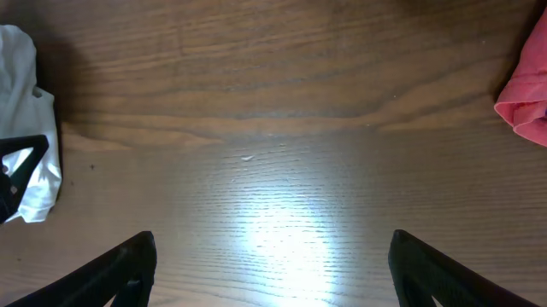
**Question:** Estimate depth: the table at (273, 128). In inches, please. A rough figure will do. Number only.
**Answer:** 10

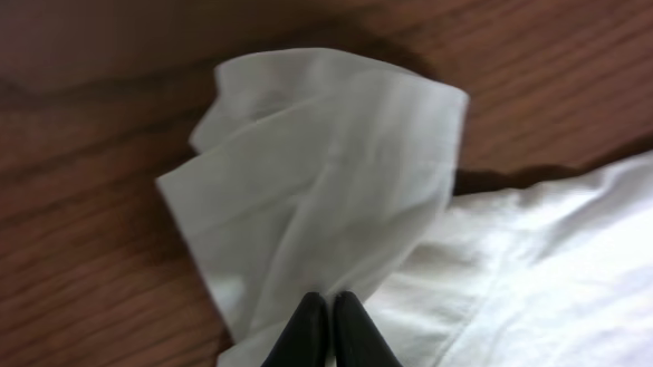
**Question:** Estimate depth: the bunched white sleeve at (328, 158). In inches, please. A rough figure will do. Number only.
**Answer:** 5

